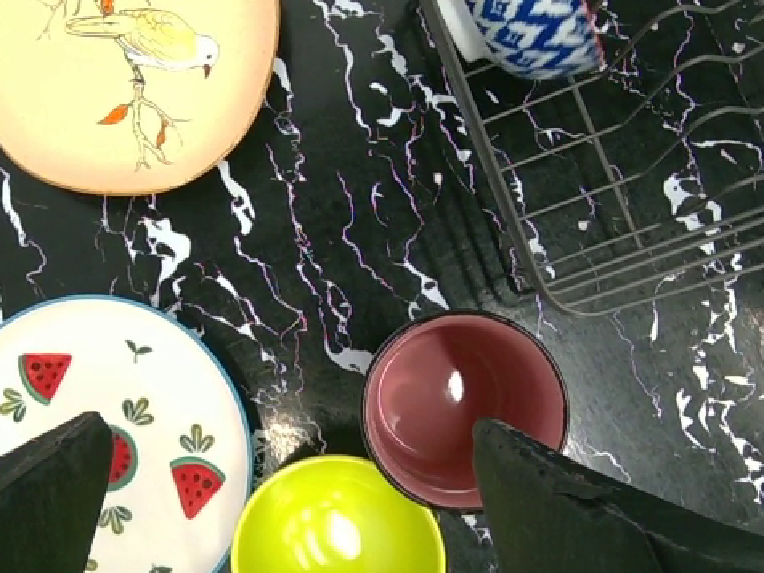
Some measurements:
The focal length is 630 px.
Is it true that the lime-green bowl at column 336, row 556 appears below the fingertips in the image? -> yes
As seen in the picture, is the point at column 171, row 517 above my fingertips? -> no
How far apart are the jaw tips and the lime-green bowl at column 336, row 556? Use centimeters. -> about 23.9 cm
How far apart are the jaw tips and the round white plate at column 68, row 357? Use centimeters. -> about 28.7 cm
